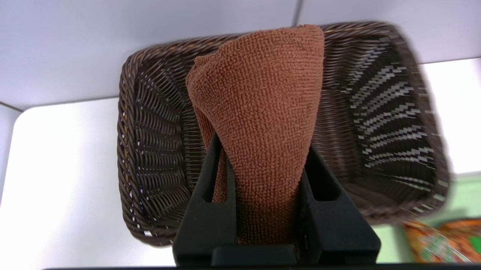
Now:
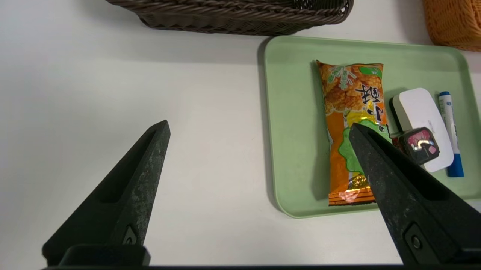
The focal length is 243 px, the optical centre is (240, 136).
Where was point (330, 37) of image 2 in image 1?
hidden
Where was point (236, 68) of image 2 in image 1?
hidden
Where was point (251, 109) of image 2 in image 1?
out of view
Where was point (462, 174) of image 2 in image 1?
out of view
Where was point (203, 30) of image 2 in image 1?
hidden
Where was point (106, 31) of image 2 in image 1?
hidden
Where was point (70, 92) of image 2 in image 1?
out of view
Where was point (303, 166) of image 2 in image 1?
out of view
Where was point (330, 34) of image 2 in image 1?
hidden
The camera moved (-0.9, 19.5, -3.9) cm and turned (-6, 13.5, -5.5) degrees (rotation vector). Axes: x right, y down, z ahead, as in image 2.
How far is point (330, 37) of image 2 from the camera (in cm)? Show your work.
Same point in image 1: hidden, so can't triangulate
Depth ≈ 39.8 cm
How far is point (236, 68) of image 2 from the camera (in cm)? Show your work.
Same point in image 1: hidden, so can't triangulate
Depth ≈ 35.7 cm
